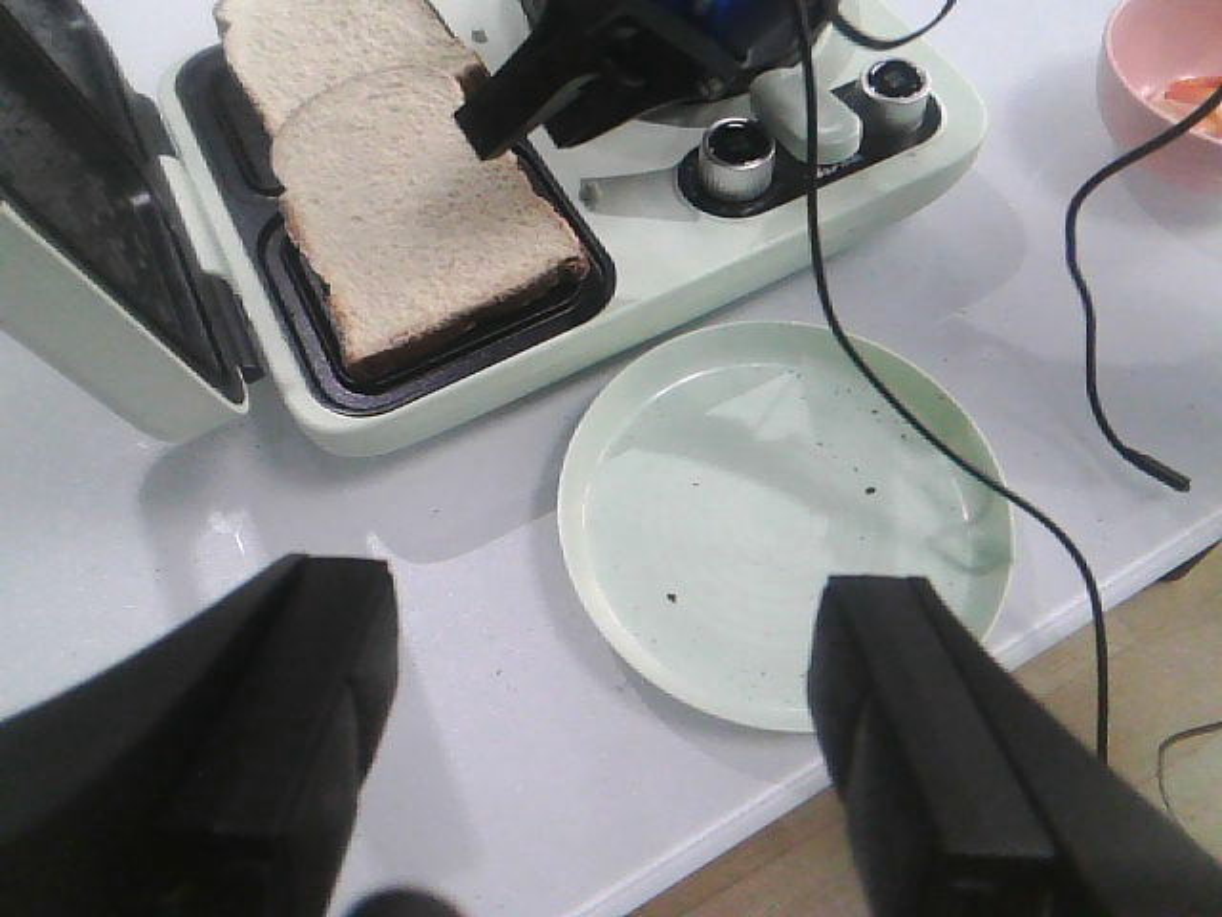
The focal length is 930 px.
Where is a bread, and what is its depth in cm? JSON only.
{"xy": [426, 237], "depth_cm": 36.3}
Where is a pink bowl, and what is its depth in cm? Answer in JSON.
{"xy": [1159, 42], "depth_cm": 50.6}
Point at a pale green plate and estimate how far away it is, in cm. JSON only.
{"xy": [739, 469], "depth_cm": 41.5}
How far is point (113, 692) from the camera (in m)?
0.079
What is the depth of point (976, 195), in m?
0.500
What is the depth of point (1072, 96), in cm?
53.7
